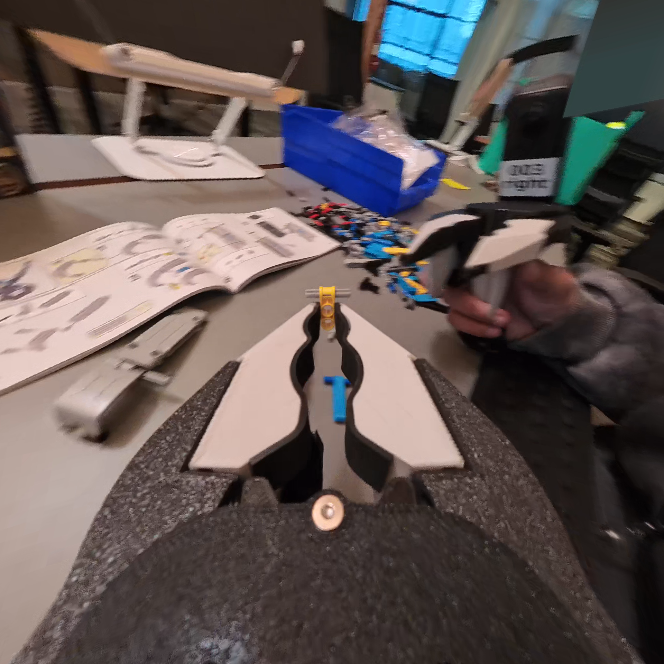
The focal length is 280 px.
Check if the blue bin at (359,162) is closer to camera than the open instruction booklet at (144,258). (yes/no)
no
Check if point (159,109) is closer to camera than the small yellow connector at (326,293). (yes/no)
no
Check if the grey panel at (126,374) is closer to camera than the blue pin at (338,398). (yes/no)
yes
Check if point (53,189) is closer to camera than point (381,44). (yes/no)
yes
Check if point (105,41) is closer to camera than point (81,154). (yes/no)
yes
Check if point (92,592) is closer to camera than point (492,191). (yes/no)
yes
